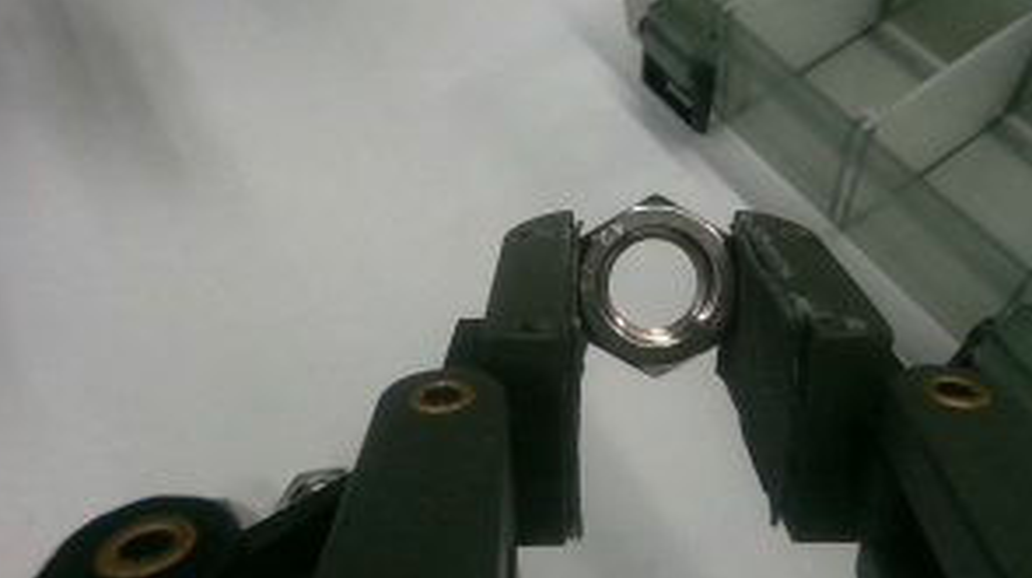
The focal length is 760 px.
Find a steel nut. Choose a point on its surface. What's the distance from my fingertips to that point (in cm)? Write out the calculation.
Where the fingertips would meet: at (660, 345), depth ≈ 11.2 cm
Steel nut: at (648, 345), depth ≈ 9.5 cm
Ahead = object depth - fingertip depth = 9.5 - 11.2 = -1.7 cm
Right of the fingertips ≈ -0.3 cm
Down from the fingertips ≈ -0.1 cm
Distance = sqrt(ahead^2 + right^2 + down^2) = sqrt((-1.7)^2 + (-0.3)^2 + (-0.1)^2) = 1.7 cm
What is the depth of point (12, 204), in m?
0.240
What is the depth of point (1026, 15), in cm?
17.2
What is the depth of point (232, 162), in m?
0.237
